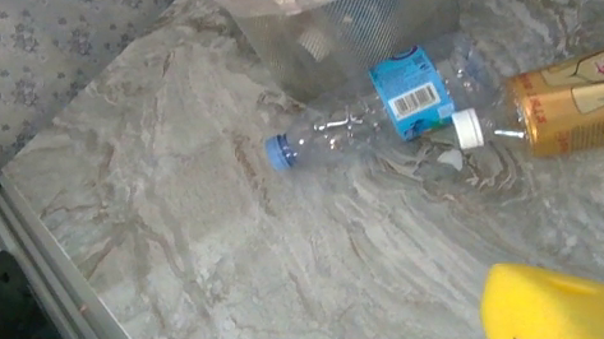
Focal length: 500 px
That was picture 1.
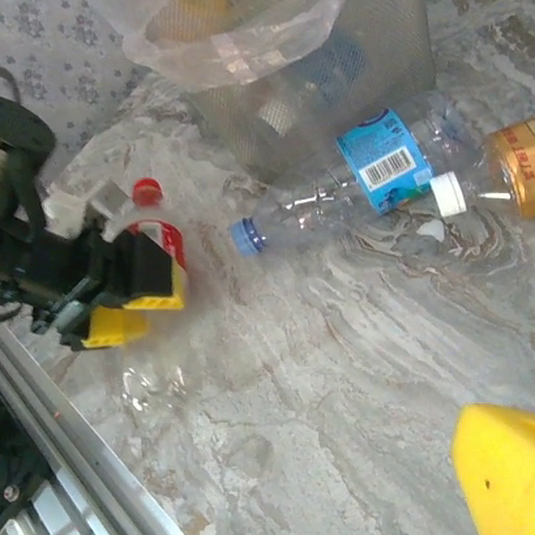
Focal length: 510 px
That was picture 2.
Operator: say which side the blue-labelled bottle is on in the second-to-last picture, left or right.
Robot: right
